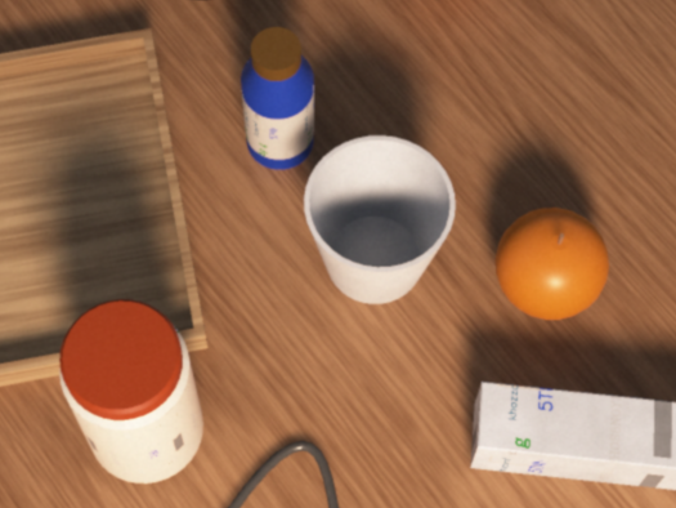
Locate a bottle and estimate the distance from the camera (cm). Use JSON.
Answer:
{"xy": [278, 99], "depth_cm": 88.7}

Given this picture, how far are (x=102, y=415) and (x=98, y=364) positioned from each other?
27 millimetres

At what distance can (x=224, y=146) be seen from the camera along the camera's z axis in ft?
3.19

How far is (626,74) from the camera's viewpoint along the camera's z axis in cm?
99.8

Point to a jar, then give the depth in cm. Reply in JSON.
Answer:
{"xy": [131, 390], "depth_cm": 76.2}

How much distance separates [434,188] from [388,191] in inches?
1.74

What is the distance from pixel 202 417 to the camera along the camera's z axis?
35.30 inches

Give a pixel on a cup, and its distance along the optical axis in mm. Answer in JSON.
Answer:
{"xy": [379, 215], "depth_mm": 948}

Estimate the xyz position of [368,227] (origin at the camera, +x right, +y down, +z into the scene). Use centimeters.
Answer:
(2.0, -1.7, 94.5)

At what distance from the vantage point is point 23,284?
927mm

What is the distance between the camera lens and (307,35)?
100.7 cm

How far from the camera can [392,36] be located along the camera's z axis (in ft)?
3.31

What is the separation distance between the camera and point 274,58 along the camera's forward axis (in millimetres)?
866

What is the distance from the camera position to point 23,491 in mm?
876

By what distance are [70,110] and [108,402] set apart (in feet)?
0.94

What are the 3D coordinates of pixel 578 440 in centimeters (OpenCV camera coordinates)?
(13.8, 10.7, 84.9)

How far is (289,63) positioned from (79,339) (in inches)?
8.37
